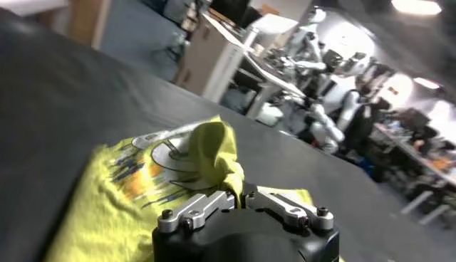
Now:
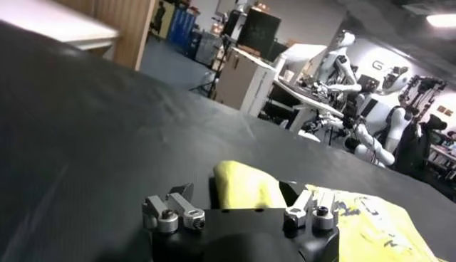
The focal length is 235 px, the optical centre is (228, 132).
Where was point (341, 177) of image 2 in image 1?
[287, 168]
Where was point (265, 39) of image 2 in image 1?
[238, 7]
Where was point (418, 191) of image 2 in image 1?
[352, 176]
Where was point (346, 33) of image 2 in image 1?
[318, 10]
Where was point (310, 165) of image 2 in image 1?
[260, 157]
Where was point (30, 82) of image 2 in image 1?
out of view
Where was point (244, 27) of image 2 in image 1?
out of view
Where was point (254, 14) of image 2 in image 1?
out of view
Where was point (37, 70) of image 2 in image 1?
out of view
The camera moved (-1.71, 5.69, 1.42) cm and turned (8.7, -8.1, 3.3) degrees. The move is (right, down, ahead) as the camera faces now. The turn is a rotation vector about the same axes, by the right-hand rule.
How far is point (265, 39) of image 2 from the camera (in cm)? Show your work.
In image 1: (238, 7)
Lens distortion: small
Corrected for the turn = (238, 7) rotated by (-8.7, 8.1, -3.3) degrees = (264, 47)
Parallax in y = 47 − 39 = 8 px, too small to triangulate
Estimated depth ≈ 209.4 cm
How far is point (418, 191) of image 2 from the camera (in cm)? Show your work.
In image 1: (352, 176)
Lens distortion: small
Corrected for the turn = (352, 176) rotated by (-8.7, 8.1, -3.3) degrees = (409, 211)
Parallax in y = 211 − 191 = 20 px
Pixels from centre = 211 − 132 = 79 px
Depth = (focal length × move down − pixels from centre × move ahead) ÷ parallax = (235 × 5.69 − 79 × 1.42) ÷ 20 = (1337.15 − 112.18) ÷ 20 = 1224.97 ÷ 20 = 61.2 cm
